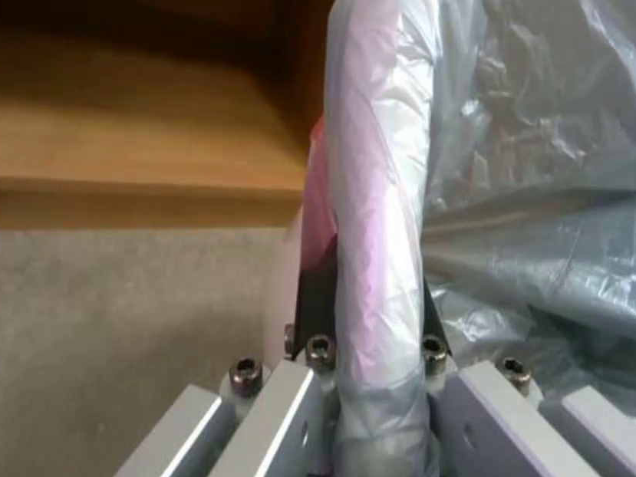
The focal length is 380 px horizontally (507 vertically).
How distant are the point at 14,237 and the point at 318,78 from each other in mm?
390

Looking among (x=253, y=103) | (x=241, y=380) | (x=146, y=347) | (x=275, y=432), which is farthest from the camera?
(x=253, y=103)

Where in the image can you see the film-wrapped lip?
(379, 282)

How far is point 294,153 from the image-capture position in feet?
1.74

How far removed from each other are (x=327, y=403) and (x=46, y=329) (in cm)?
37.2

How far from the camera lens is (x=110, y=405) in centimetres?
34.5

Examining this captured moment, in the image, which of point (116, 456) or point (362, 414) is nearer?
point (362, 414)

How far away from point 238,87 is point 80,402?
14.69 inches

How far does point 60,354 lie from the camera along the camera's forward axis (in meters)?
0.35

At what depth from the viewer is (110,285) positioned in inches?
15.87

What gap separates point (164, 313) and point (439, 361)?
37.1 cm

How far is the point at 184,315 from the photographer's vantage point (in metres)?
0.42

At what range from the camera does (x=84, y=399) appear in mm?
340

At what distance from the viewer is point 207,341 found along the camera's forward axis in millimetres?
413

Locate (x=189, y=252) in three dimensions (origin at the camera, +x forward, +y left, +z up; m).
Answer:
(0.462, 0.158, -0.013)

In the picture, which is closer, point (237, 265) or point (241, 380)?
point (241, 380)

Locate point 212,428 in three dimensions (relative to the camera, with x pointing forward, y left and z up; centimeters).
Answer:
(8.3, 2.4, -3.2)

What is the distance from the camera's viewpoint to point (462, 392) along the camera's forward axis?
3.36 inches
